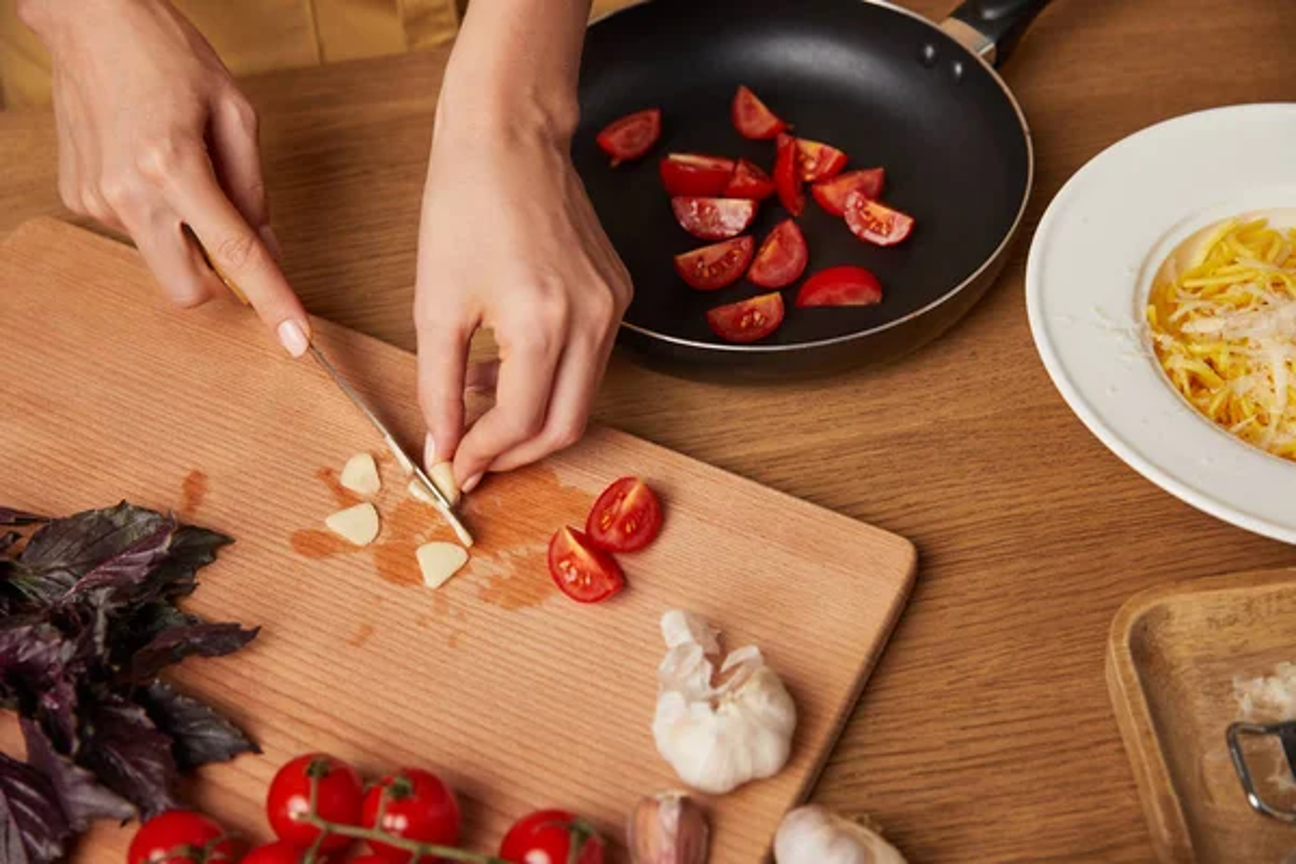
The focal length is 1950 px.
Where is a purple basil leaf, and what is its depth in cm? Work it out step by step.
Pixel: (186, 646)
Edge pixels: (130, 664), (253, 629)
Span in the image = √((253 - 130)² + (664 - 629)²) = 128 px
Physical span ≈ 4.4 cm
Depth = focal length · physical span / span in the image = 1950 · 4.4 / 128 = 67.0 cm
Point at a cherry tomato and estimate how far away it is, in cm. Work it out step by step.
Pixel: (327, 800)
Edge pixels: (271, 824), (359, 776)
Span in the image = √((359 - 271)² + (824 - 776)²) = 100 px
Physical span ≈ 3.2 cm
Depth = focal length · physical span / span in the image = 1950 · 3.2 / 100 = 62.4 cm
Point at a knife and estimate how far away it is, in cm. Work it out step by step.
Pixel: (361, 407)
Edge pixels: (186, 225), (471, 545)
Span in the image = √((471 - 186)² + (545 - 225)²) = 429 px
Physical span ≈ 15.9 cm
Depth = focal length · physical span / span in the image = 1950 · 15.9 / 429 = 72.3 cm
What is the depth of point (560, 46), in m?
0.73
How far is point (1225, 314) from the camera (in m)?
0.74
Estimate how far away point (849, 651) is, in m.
0.67
